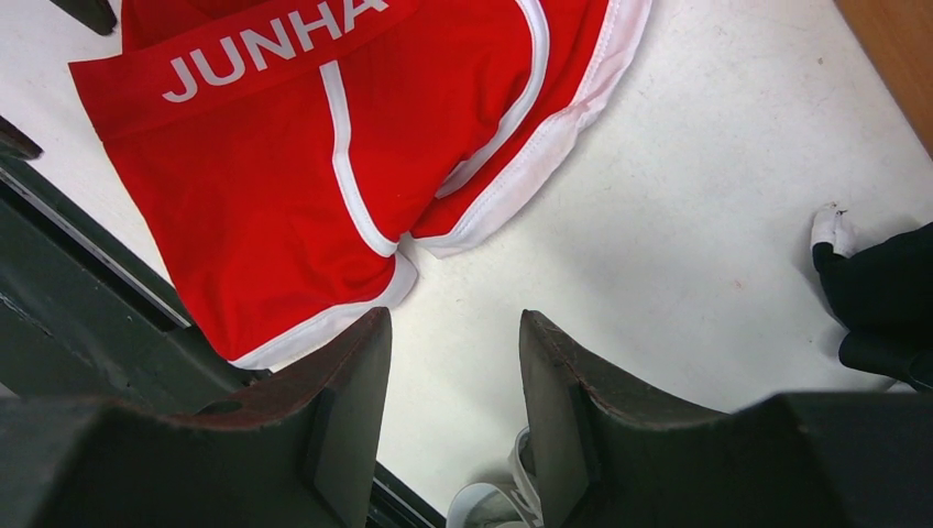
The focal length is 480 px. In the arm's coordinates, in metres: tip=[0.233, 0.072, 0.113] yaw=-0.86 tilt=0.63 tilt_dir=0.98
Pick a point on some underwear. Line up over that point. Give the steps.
Underwear: at (293, 114)
Spot straight below the gripper: (496, 245)
Gap right in the image ≈ -0.104 m
Gap up in the image ≈ 0.067 m
Image right, in the arm's axes = (cos(yaw), sin(yaw)) = (cos(-0.86), sin(-0.86)) = (0.652, -0.758)
Image up, in the arm's axes = (-sin(yaw), cos(yaw)) = (0.758, 0.652)
Move = gap right × image right + gap up × image up = -0.104 × (0.652, -0.758) + 0.067 × (0.758, 0.652) = (-0.017, 0.123) m
Target = tip + move = (0.233, 0.072) + (-0.017, 0.123) = (0.216, 0.195) m
Length of the move = √((-0.017)² + 0.123²) = 0.124 m
Already lined up (within 0.02 m)? 0.124 ≥ 0.02, so no
